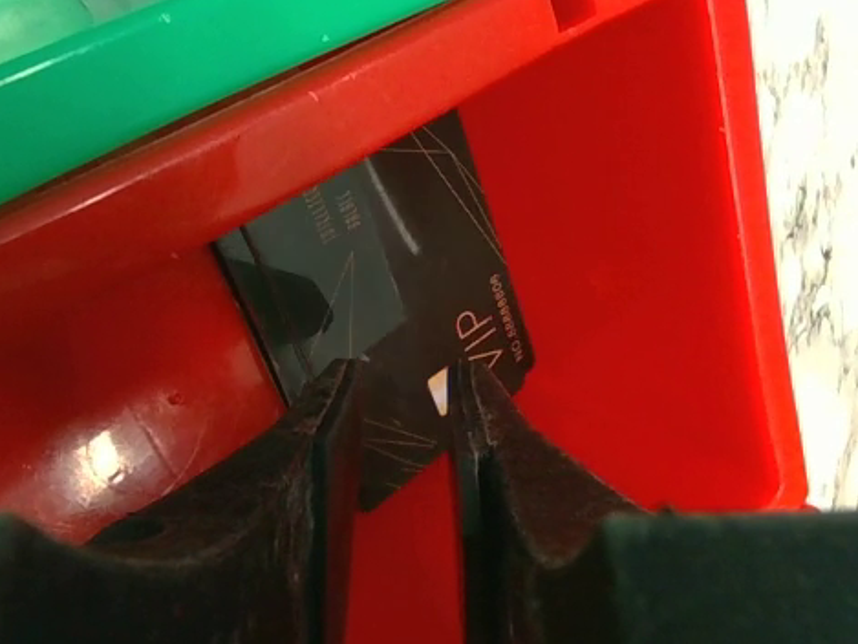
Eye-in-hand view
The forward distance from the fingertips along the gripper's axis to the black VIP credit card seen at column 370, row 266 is 3.0 cm.
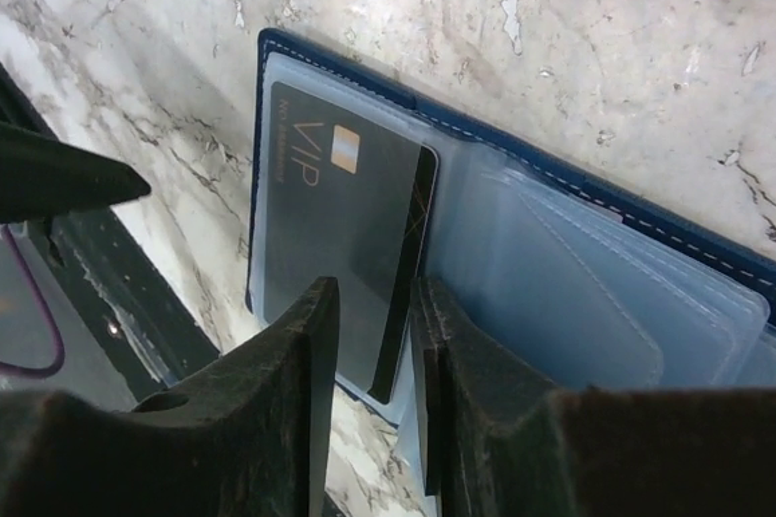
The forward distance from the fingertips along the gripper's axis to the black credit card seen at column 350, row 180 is 2.1 cm.
